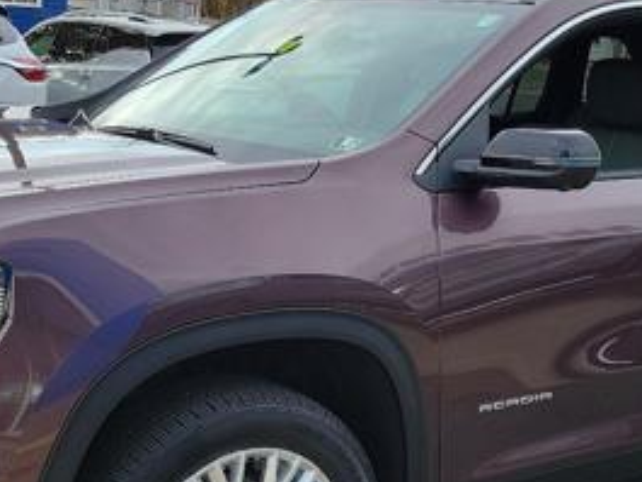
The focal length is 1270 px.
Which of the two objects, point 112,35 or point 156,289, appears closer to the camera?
point 156,289

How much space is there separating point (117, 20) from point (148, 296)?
36.6 feet

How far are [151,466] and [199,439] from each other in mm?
121

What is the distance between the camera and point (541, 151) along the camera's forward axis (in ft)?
9.88

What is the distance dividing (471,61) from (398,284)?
716 millimetres

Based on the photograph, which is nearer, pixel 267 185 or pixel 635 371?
pixel 267 185

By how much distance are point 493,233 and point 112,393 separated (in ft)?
3.54

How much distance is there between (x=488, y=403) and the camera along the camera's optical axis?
3.20 m

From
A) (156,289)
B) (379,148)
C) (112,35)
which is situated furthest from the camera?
(112,35)

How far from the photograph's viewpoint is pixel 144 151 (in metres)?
3.24

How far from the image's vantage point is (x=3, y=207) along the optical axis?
2.59 m

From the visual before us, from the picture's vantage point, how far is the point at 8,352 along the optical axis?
2459 mm

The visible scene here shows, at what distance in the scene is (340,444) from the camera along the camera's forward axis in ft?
9.56

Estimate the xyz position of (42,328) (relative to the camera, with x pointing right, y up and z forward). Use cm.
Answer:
(-54, -17, 249)

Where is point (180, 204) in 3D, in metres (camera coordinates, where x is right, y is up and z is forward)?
(-0.30, 0.08, 2.75)

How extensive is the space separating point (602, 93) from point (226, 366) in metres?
1.75

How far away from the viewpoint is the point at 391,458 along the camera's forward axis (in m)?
3.13

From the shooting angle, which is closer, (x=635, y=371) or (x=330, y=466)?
(x=330, y=466)

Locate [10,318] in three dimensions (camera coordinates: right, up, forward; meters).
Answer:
(-0.60, -0.15, 2.47)

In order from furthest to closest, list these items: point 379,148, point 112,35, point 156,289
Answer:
point 112,35
point 379,148
point 156,289

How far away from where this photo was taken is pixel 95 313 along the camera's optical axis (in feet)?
8.36

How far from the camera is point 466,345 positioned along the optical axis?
3.11 meters

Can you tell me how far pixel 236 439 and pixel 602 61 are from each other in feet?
6.31
